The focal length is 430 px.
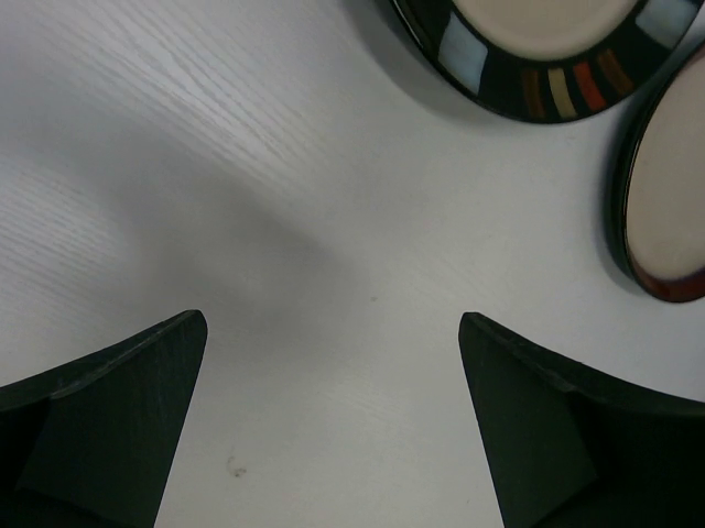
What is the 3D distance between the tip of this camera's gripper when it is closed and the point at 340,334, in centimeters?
10.4

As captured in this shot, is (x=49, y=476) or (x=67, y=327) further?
(x=67, y=327)

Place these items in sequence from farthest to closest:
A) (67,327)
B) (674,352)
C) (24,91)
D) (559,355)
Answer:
(674,352), (67,327), (24,91), (559,355)

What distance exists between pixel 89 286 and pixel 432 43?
0.621ft

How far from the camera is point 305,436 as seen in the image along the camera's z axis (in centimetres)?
26.3

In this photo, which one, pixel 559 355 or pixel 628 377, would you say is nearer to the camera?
pixel 559 355

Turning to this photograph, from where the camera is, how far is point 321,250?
0.232 m

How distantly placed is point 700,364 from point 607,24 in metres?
0.360

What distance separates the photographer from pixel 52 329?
193 millimetres

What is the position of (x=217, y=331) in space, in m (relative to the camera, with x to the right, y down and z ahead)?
(-0.068, 0.031, 0.223)

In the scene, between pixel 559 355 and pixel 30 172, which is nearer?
pixel 559 355

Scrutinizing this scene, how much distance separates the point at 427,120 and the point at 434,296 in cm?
10.5

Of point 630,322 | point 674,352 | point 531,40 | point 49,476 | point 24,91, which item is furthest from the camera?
point 674,352

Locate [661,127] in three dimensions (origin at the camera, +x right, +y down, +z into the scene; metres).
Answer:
(0.216, -0.099, 0.293)

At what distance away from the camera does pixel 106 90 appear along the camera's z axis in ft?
0.575

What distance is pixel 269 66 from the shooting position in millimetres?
196

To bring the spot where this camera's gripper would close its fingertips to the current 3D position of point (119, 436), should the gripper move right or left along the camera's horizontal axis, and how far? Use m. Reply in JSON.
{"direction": "left", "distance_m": 0.045}

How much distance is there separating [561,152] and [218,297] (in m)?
0.229

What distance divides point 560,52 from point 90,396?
26.1 cm

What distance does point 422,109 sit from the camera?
0.231 metres

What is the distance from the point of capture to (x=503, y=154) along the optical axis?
0.850 ft

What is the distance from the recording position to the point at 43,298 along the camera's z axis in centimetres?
18.8

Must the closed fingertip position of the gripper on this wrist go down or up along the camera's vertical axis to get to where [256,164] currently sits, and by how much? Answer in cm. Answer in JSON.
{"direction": "up", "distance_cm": 6.8}

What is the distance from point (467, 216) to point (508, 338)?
16.0 cm

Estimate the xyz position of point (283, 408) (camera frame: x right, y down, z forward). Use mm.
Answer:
(-38, 81, 252)

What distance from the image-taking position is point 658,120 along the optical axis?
0.289m

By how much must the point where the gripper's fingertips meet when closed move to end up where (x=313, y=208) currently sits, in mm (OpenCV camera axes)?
(-12, -49, 74)
